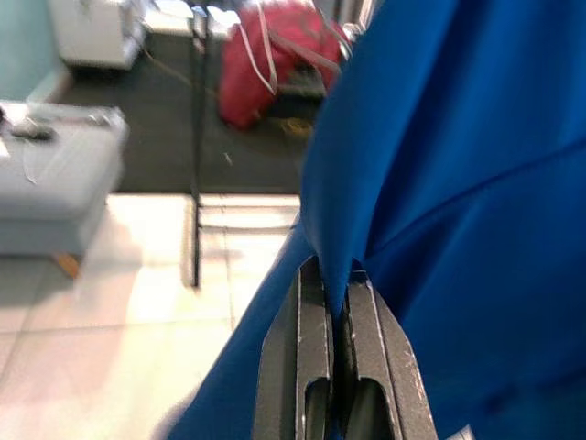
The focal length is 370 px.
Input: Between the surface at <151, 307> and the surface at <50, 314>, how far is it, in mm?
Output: 248 mm
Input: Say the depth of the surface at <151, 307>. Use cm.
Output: 105.5 cm
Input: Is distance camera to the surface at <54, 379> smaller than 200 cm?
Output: yes
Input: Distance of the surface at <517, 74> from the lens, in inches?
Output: 3.8 in
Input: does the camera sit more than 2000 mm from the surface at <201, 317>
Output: no
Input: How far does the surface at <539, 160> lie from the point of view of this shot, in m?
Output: 0.105 m
